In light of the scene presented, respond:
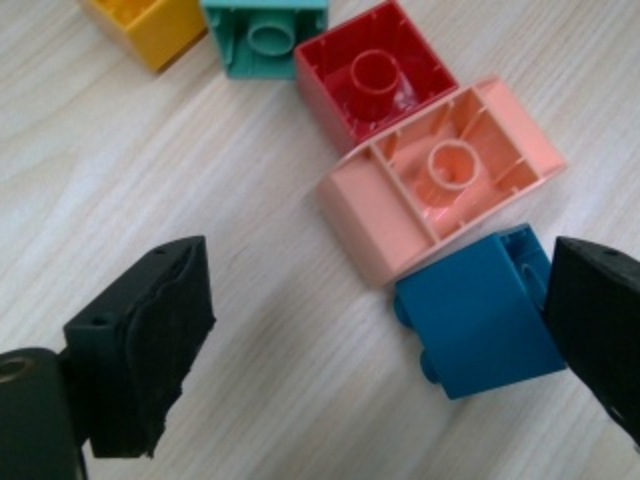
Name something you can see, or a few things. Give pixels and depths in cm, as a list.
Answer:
- yellow brick [151,27]: 12.0 cm
- teal brick [267,33]: 12.1 cm
- blue brick [477,313]: 9.8 cm
- red brick [377,75]: 11.7 cm
- pink brick [441,175]: 11.5 cm

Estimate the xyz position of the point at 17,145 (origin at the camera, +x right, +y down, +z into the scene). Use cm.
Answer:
(-9.1, -2.9, 13.4)

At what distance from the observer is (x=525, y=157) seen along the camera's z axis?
0.10 m

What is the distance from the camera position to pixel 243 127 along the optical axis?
0.13 m

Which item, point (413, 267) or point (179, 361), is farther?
point (413, 267)

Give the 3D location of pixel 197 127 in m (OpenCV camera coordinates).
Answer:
(-0.037, -0.035, 0.134)

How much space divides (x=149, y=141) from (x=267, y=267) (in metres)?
0.05

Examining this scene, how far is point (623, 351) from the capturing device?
0.215 ft

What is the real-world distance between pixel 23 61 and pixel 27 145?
0.03 m

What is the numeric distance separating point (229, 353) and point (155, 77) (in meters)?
0.09

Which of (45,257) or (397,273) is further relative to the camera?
(45,257)

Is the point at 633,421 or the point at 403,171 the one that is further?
the point at 403,171

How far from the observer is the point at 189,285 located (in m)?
0.08

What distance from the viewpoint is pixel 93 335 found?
62 millimetres

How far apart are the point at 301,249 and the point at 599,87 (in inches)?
4.30

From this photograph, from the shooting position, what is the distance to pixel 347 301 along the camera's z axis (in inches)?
4.81

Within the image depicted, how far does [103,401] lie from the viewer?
65 mm

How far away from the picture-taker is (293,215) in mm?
128
